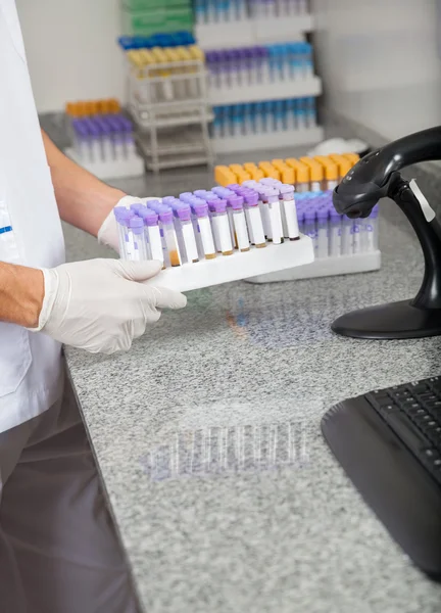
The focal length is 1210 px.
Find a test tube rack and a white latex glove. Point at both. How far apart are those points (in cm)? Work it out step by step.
Test tube rack: pixel (237, 266), depth: about 130.1 cm
White latex glove: pixel (102, 302), depth: about 125.3 cm
Offset in the image plane: about 14.6 cm
Depth offset = 130.1 - 125.3 = 4.8 cm
Distance = sqrt(offset in the image plane^2 + depth offset^2) = sqrt(14.6^2 + 4.8^2) = 15.4 cm
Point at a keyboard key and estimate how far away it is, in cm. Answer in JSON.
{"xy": [407, 431], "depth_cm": 106.4}
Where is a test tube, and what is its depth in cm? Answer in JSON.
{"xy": [187, 233], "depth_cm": 129.5}
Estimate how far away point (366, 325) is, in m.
1.289
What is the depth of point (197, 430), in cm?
113.1
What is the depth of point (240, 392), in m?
1.192
